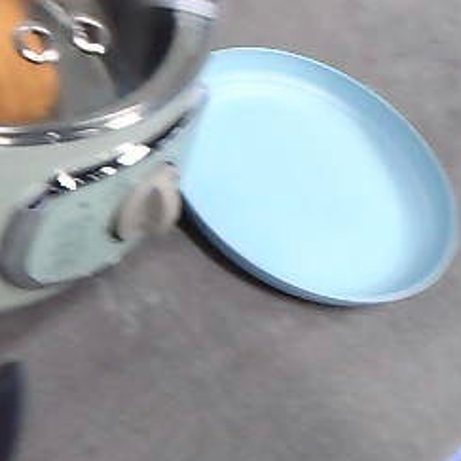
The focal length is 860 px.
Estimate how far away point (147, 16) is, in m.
0.419
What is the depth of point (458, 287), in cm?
55.0
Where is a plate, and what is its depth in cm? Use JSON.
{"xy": [315, 186], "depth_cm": 54.2}
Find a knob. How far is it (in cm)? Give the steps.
Pixel: (150, 209)
Opposite edges: (120, 239), (179, 180)
Size in pixels = sqrt((179 - 120)^2 + (239 - 180)^2) = 83 px
Real size: about 3.6 cm
Distance = focal length * real size / size in pixels = 860 * 3.6 / 83 = 37.3 cm
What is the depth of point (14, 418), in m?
0.129
